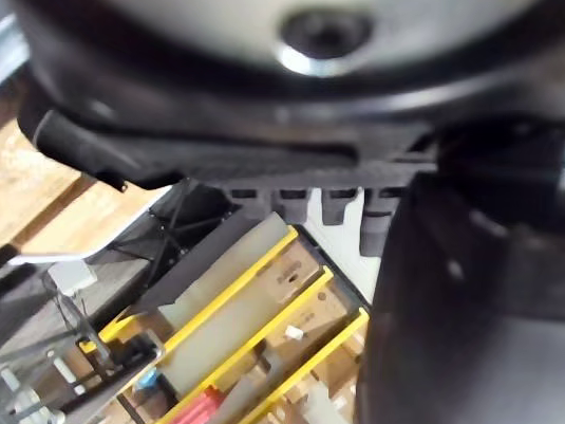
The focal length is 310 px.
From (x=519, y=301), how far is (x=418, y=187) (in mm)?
23

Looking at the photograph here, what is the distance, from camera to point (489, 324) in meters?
0.041

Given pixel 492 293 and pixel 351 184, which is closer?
pixel 492 293

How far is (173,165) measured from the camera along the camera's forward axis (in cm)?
6.3

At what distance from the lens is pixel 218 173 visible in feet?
0.227

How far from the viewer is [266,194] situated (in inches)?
4.13

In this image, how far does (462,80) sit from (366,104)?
0.013 m

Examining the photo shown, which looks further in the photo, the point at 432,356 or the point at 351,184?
the point at 351,184

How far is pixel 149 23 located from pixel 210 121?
1.4cm

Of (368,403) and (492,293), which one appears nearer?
(492,293)

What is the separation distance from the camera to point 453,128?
50mm

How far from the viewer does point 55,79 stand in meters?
0.052

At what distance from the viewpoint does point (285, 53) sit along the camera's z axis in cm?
4.7

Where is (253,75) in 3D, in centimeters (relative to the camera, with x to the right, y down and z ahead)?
(-0.4, -2.0, 4.9)

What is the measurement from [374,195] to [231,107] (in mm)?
63

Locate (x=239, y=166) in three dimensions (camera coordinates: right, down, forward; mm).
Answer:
(-8, -9, 63)

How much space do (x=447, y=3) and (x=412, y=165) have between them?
0.024 m

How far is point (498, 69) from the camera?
0.043 meters

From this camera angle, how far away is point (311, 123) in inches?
2.05

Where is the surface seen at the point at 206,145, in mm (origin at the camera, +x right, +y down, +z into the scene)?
(-13, -11, 57)
